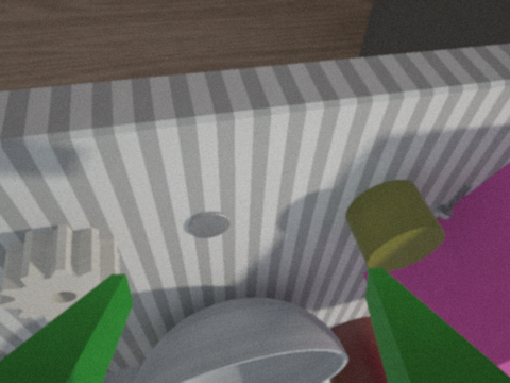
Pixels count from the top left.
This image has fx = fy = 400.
> my fingertips and the surface at (x=165, y=86), less than 35mm apart?
no
> How far left or right of the fingertips is the mug at (x=359, y=353)? No need to be exact.
right by 85mm
> The distance from the gripper fingertips to the coin at (x=208, y=225) is what? No need to be exact.
roughly 68mm
